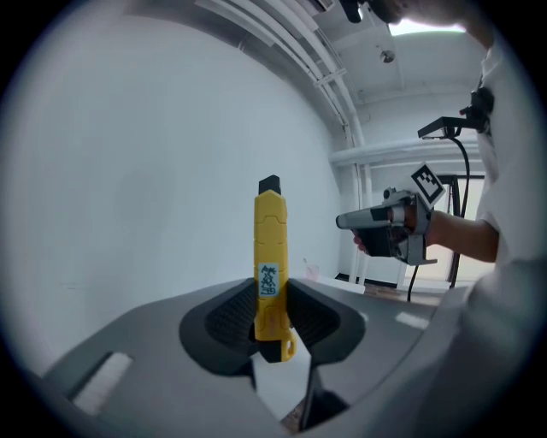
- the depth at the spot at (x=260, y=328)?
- 8.7 cm.
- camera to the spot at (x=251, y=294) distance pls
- 8.6 cm.
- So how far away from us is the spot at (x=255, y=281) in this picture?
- 9.4 cm.
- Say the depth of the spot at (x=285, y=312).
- 9.0 cm.
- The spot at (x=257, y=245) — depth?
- 9.9 cm.
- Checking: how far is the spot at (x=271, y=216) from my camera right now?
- 10.3 cm.
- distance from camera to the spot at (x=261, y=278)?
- 9.4 cm.
